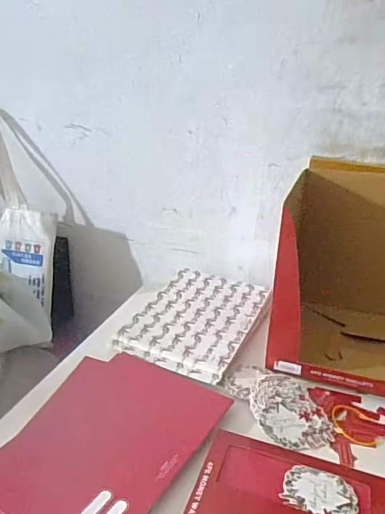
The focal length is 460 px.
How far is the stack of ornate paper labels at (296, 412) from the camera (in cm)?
57.6
